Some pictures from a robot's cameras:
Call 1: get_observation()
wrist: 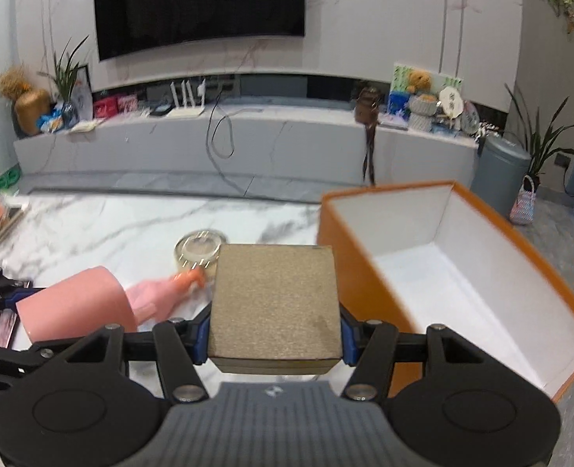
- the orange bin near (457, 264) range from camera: 0.381 m
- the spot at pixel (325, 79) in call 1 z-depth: 1.358 m
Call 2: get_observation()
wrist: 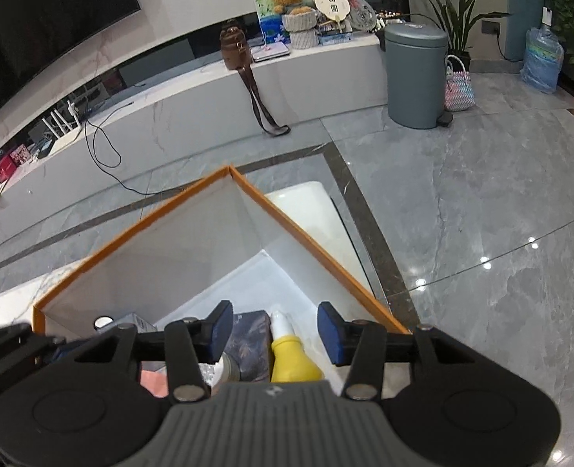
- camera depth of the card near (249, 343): 0.222 m
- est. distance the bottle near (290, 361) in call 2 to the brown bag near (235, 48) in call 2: 1.085 m
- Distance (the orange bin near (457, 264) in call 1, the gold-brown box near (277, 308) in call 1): 0.366 m
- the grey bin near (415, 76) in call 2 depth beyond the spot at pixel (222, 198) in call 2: 0.639 m
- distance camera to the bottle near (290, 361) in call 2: 0.201 m
